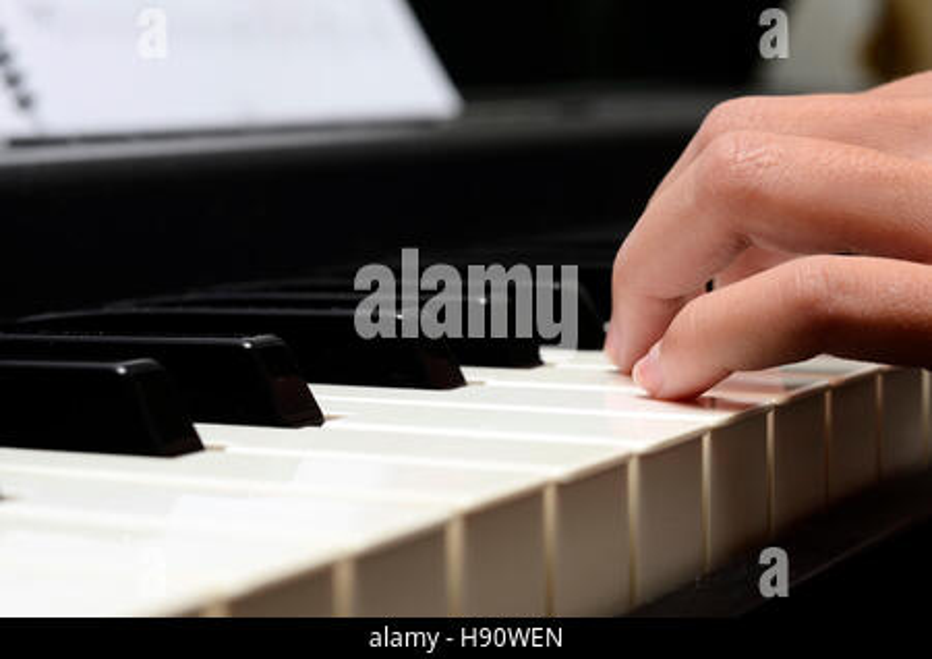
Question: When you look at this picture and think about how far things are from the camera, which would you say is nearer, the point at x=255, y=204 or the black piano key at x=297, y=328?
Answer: the black piano key at x=297, y=328

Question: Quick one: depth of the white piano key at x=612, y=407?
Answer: 38.1 cm

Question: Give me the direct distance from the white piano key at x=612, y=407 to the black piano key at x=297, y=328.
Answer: 6.2 cm

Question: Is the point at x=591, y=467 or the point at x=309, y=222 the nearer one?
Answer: the point at x=591, y=467

